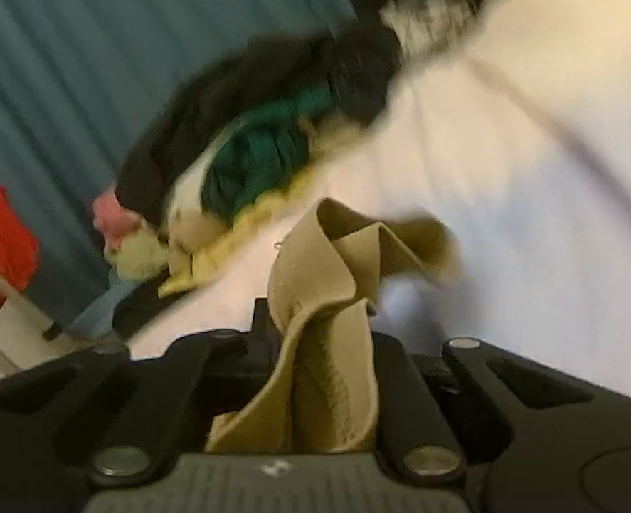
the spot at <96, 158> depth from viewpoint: 128.0 centimeters
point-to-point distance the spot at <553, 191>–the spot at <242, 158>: 77.0 centimeters
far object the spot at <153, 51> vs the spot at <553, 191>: the spot at <153, 51>
